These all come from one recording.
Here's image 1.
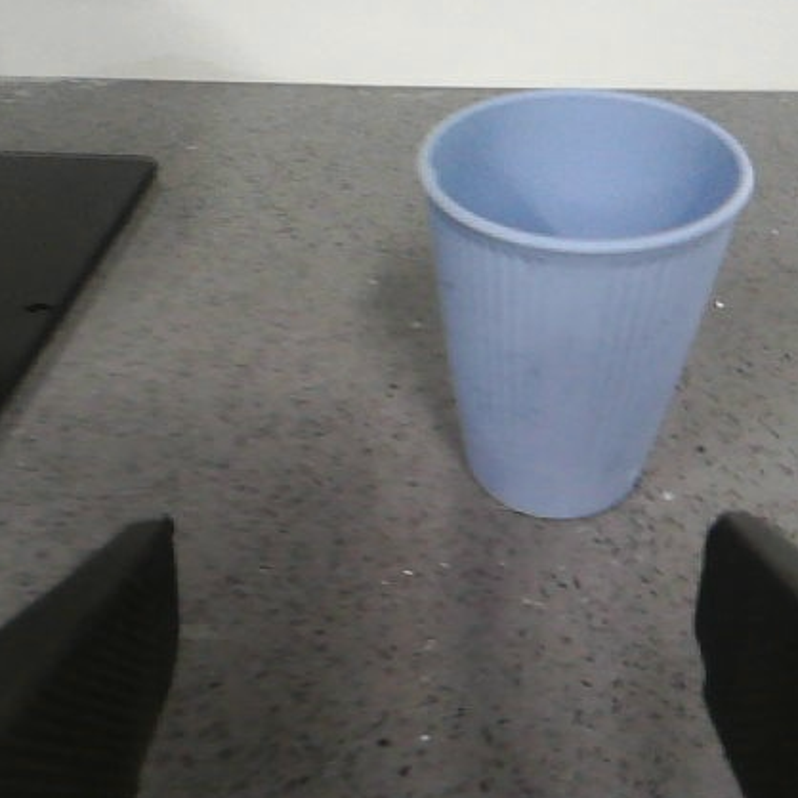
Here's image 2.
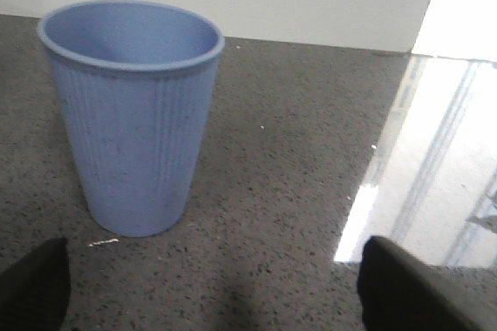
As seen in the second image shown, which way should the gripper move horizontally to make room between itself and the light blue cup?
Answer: Right.
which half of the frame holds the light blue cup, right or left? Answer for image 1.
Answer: Right.
